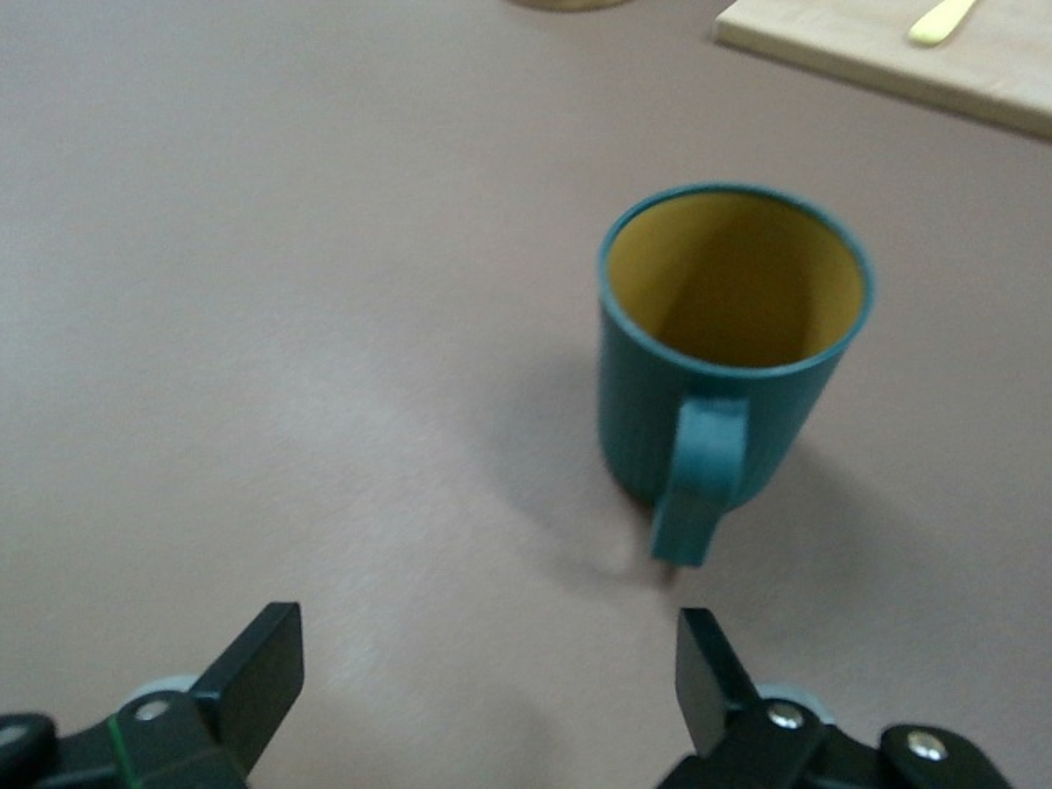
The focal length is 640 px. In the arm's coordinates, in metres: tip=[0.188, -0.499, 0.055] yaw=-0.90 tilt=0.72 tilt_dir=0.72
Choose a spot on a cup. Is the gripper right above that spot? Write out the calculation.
Cup: pixel (732, 352)
Going straight down, the gripper lands at: (511, 694)
Offset right in the picture ≈ 0.094 m
Offset up in the picture ≈ 0.125 m
Picture right, in the arm's axes = (cos(yaw), sin(yaw)) = (cos(-0.90), sin(-0.90)) = (0.622, -0.783)
Picture up, in the arm's axes = (-sin(yaw), cos(yaw)) = (0.783, 0.622)
Move = offset right × picture right + offset up × picture up = 0.094 × (0.622, -0.783) + 0.125 × (0.783, 0.622) = (0.156, 0.004) m
New position = tip + move = (0.188, -0.499) + (0.156, 0.004) = (0.344, -0.495) m
Length of the move = √(0.156² + 0.004²) = 0.156 m
Lined up (within 0.02 m)? 0.156 ≥ 0.02, so no
